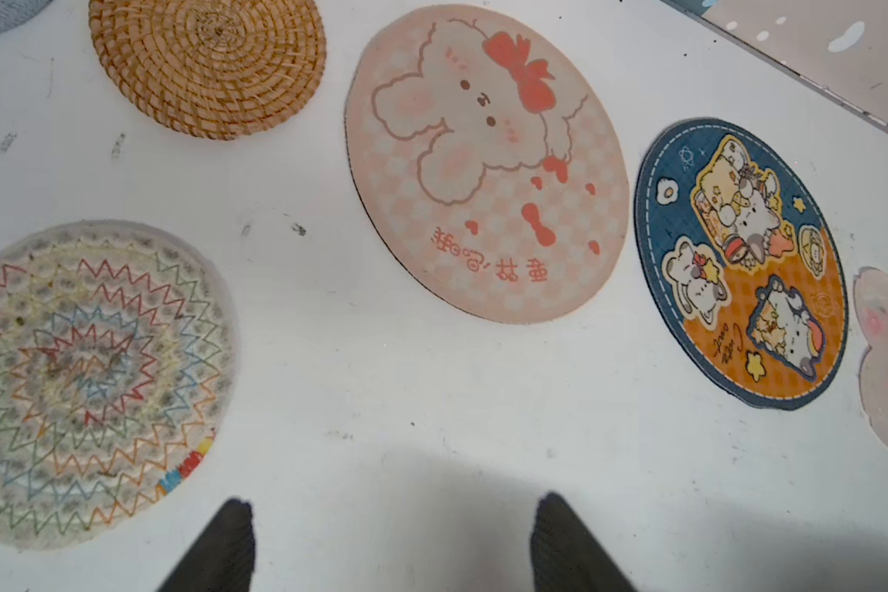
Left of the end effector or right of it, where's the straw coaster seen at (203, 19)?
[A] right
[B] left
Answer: B
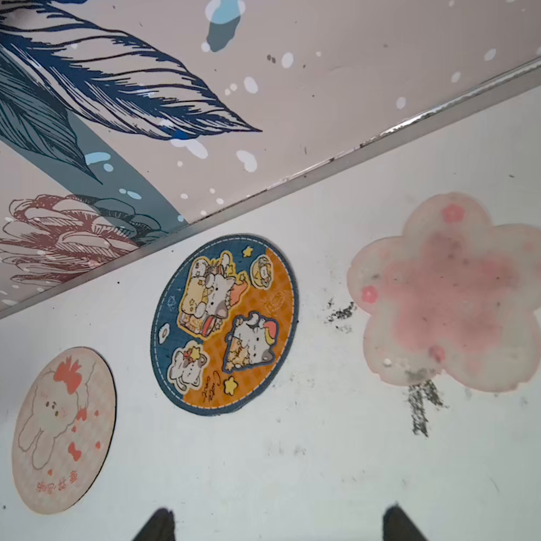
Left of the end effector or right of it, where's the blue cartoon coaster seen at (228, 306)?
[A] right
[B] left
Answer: B
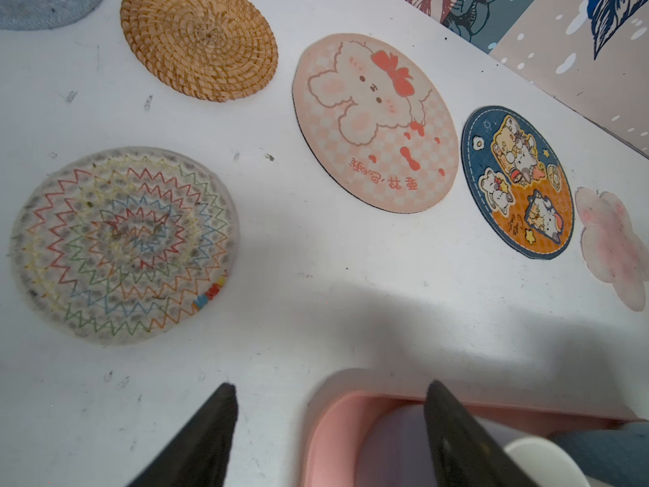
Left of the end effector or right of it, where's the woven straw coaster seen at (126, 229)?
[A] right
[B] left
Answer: B
